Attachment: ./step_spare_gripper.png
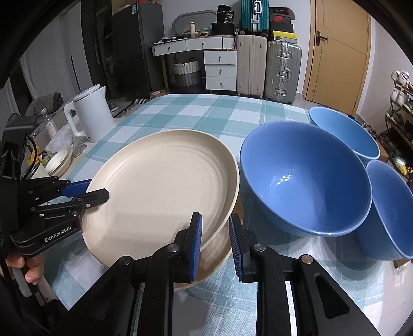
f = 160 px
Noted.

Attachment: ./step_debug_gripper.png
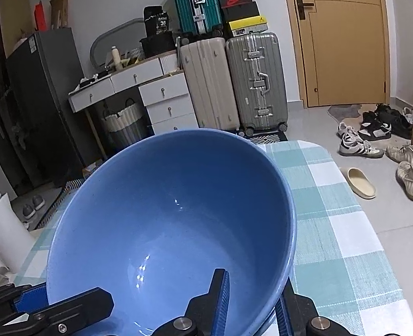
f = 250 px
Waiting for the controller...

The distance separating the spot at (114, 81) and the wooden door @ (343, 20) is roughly 2.2 metres.
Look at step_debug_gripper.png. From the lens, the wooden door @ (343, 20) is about 1.9 metres away.
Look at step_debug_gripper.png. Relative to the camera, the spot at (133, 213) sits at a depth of 0.2 metres.
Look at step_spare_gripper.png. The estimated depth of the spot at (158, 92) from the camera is 1.9 metres.
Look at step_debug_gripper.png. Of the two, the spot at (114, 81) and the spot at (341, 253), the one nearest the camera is the spot at (341, 253).
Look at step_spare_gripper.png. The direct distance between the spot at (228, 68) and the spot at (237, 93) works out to 0.4 metres.
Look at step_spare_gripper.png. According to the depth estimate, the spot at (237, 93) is 1.8 metres from the camera.
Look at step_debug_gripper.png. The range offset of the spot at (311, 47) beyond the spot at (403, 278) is 1.5 metres.
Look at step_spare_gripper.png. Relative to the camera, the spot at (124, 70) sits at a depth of 1.7 metres.
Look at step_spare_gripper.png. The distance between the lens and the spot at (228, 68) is 1.5 metres.
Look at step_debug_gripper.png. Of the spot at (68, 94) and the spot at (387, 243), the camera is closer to the spot at (387, 243).
